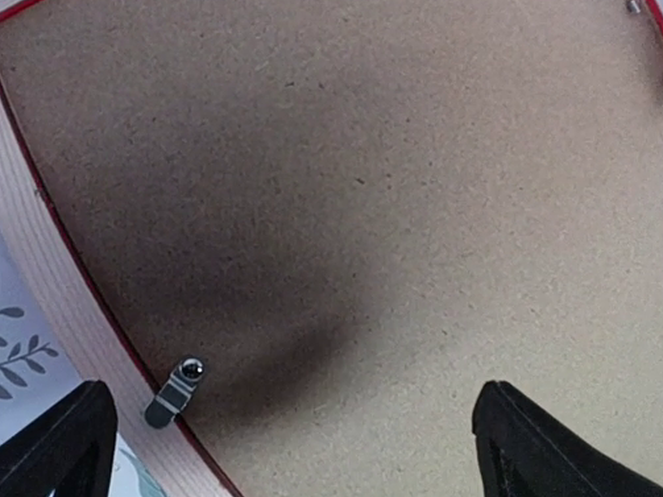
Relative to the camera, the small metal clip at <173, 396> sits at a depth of 11.0cm.
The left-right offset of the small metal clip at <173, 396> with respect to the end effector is 3.3cm to the left.
